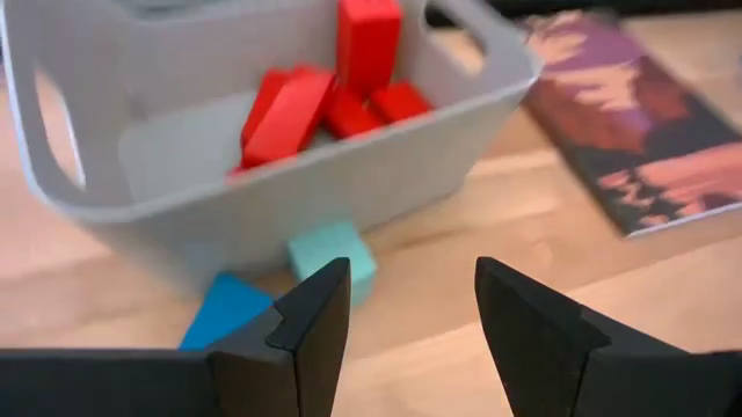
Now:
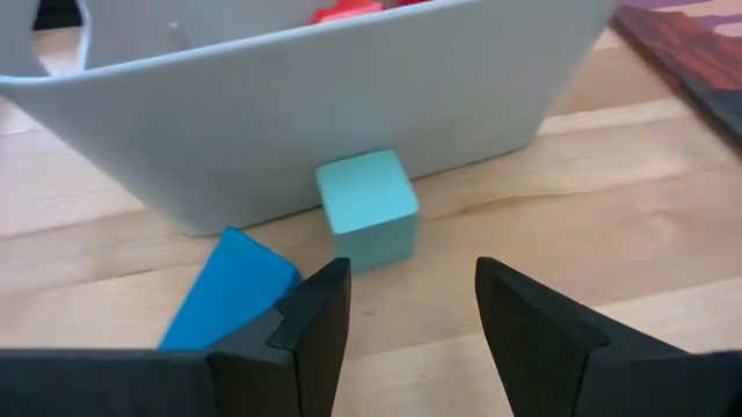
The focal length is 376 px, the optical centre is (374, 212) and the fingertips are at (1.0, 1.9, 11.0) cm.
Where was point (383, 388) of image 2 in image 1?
[352, 393]
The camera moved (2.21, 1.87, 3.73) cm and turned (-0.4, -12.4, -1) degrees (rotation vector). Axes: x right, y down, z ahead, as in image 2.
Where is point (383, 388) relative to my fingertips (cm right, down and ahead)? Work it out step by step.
Match in image 1: (352, 393)
Lens distortion: small
Corrected for the turn = (352, 393) rotated by (0.4, 12.4, 1) degrees = (431, 392)
Disparity in x = 431 - 383 = 48 px
Pixels from centre = 431 - 374 = 57 px
Depth = (focal length * move right - pixels from centre * move ahead) / disparity = (376 * 2.21 - 57 * 3.73) / 48 = (830.96 - 212.61) / 48 = 618.35 / 48 = 12.9 cm
Right of the camera = (x - centre x) * depth / focal length = (383 - 374) * 12.9 / 376 = 0.3 cm
Down from the camera = (y - centre y) * depth / focal length = (388 - 212) * 12.9 / 376 = 6.0 cm
Offset = (right, down, depth) - fingertips = (0.3, 6.0, 12.9) - (1.0, 1.9, 11.0) = (-0.7, 4.1, 1.9) cm
If I closed now, would that point be between the fingertips? no
